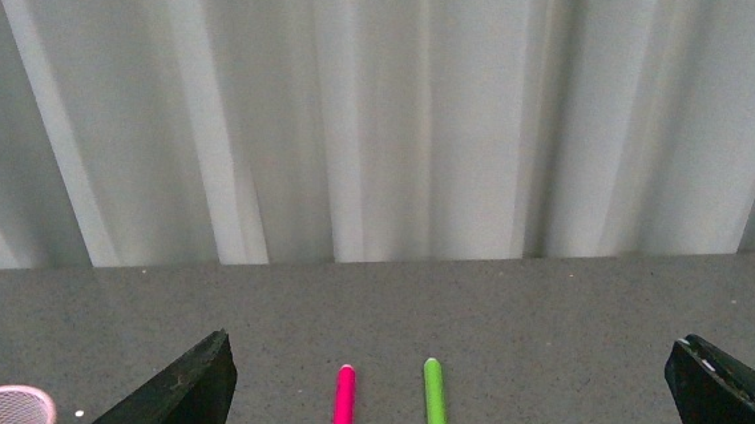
in the cam frame, jaws up or down toward the pink pen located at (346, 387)
Shift down, then it points at the pink pen.
Could you tell me how far to the left or right the pink pen is from the fingers?
0.054m to the left to line up with the pink pen.
Q: how far are the fingertips from the green marker?
Something like 0.354m.
Looking down the gripper's axis, how far ahead of the tips is the pink pen?
Something like 0.256m.
